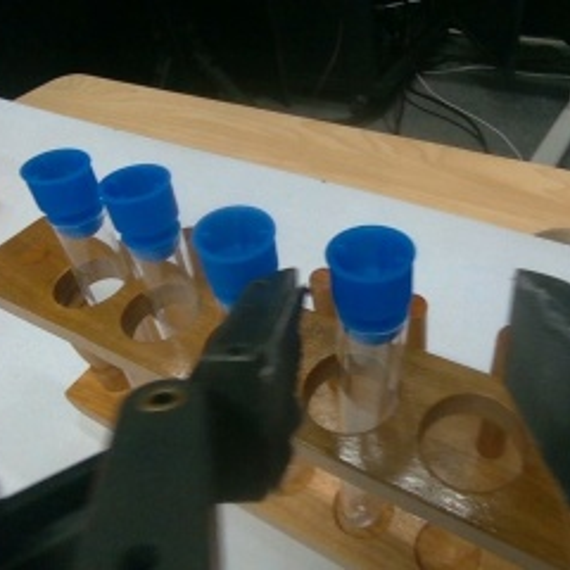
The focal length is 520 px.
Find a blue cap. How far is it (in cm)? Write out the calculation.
Pixel: (58, 174)
Edges: (47, 152), (91, 233)
Apparent size = √((91 − 47)² + (233 − 152)²) = 92 px
Physical size ≈ 2.3 cm
Distance from the camera = focal length × physical size ÷ apparent size = 520 × 2.3 ÷ 92 = 13.0 cm
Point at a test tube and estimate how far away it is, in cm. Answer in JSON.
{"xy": [369, 255], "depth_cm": 9.6}
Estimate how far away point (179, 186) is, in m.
0.344
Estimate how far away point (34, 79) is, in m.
1.136
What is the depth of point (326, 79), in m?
1.490
